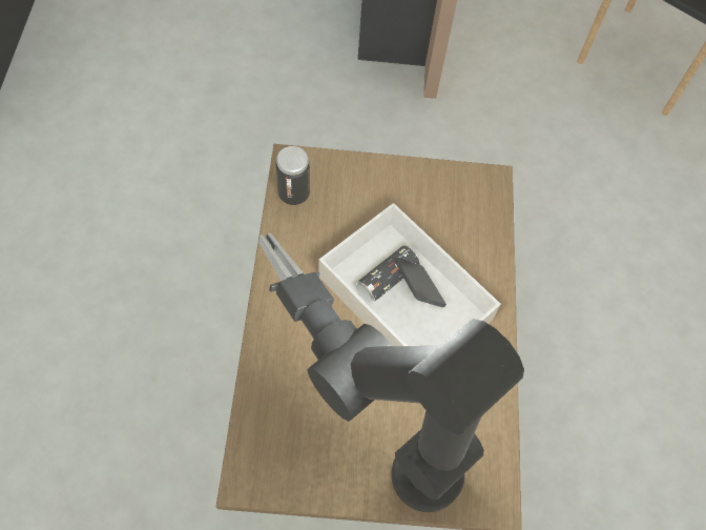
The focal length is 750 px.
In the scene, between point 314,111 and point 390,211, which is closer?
point 390,211

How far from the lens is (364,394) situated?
3.463 feet

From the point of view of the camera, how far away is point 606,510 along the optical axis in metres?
2.14

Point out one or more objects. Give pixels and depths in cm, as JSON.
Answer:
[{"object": "can", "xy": [385, 274], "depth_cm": 148.0}, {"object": "jar", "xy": [293, 175], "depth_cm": 151.4}, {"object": "phone", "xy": [419, 283], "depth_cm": 143.0}]

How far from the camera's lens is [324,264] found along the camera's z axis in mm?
1463

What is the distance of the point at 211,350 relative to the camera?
2315 millimetres

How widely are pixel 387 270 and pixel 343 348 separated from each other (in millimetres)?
424

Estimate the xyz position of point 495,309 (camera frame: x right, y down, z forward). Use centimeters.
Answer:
(27.3, 8.6, 144.1)

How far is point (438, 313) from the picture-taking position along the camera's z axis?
150.4cm

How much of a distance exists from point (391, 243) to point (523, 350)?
3.154 feet

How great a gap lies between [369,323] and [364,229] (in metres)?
0.19

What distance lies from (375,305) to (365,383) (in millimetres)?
479

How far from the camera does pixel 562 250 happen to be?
2537 mm

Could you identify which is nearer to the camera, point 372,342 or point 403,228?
point 372,342

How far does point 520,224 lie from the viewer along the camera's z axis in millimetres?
2578

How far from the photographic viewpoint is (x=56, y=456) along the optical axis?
2147 mm

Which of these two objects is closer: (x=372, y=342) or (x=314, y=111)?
(x=372, y=342)

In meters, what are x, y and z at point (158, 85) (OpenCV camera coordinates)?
(-0.716, -0.658, 2.788)
